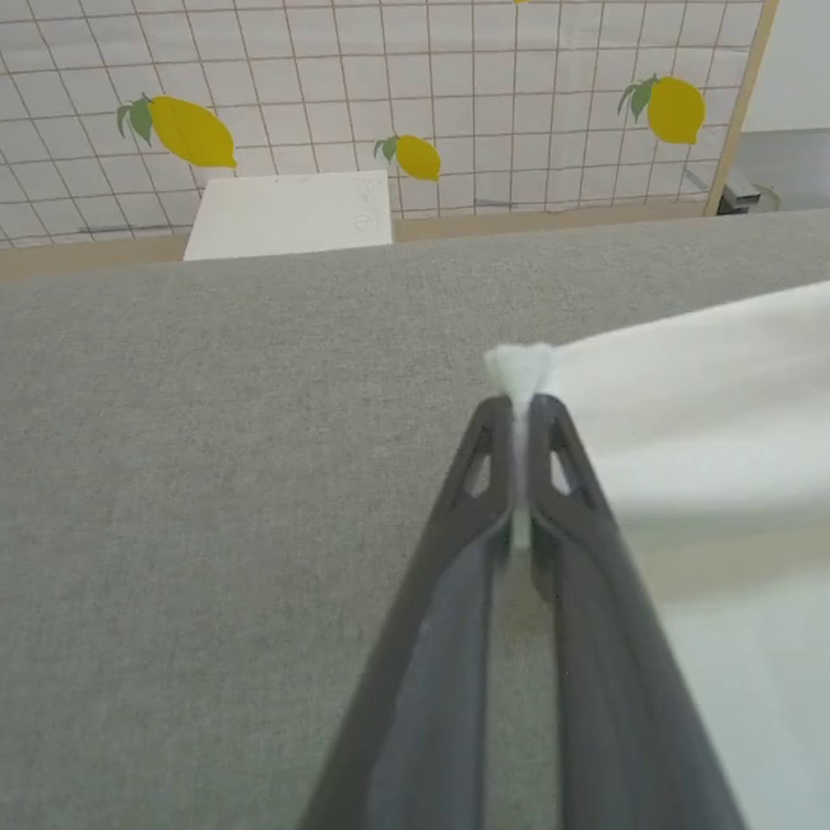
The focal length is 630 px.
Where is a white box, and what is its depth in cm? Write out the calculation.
Pixel: (292, 212)
Endpoints: (195, 220), (389, 207)
Apparent size = √((389 - 195)² + (220 - 207)²) = 194 px
True size ≈ 22.5 cm
Depth = focal length × true size / apparent size = 630 × 22.5 / 194 = 73.1 cm
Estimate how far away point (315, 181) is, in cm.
78.9
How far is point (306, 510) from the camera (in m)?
0.213
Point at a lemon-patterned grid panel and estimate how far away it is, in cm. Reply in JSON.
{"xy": [256, 74], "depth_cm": 70.3}
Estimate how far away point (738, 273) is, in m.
0.313
